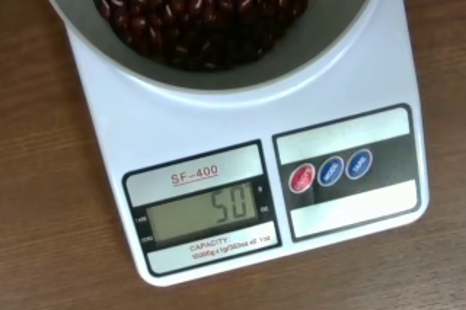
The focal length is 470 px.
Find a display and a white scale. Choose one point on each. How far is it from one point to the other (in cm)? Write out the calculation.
Display: at (222, 207), depth ≈ 23.1 cm
White scale: at (261, 176), depth ≈ 22.9 cm
Difference in the image plane ≈ 2.4 cm
Depth difference = 23.1 − 22.9 = 0.2 cm
Straight-line distance = √(difference in the image plane² + depth difference²) = √(2.4² + 0.2²) = 2.4 cm
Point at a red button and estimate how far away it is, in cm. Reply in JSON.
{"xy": [303, 176], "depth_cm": 23.0}
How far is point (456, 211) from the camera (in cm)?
25.8
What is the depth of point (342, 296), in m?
0.262
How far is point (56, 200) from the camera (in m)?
0.245
